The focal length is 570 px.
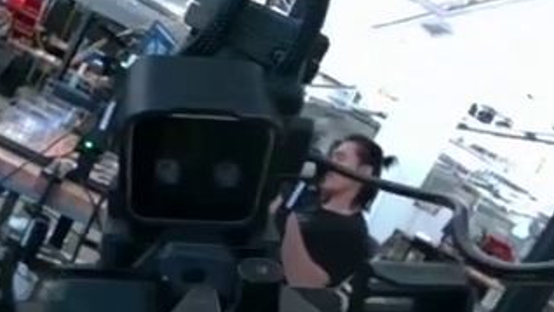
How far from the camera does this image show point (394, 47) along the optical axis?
16.475ft

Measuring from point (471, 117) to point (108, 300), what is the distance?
5.070 m

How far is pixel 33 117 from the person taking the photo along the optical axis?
192.6cm

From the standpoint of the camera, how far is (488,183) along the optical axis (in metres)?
4.947

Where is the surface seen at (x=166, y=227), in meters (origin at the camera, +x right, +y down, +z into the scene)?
(-0.039, 0.025, 0.193)

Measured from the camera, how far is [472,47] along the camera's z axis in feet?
16.012

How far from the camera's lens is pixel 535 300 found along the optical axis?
60.1cm

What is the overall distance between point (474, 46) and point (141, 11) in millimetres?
2774

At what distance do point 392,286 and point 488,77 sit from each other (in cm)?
499.9

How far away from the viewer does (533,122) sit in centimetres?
491.3

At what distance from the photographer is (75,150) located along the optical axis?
171.5cm

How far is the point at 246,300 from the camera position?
8.4 cm

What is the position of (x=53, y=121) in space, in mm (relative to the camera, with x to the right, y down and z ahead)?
(-809, -130, 1972)

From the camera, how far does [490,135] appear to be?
4.866 m

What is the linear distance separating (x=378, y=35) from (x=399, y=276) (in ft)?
16.405

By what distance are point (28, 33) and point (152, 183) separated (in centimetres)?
539.6

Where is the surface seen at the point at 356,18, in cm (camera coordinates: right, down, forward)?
(63.6, -113.6, 501.8)

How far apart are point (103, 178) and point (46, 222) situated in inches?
34.74
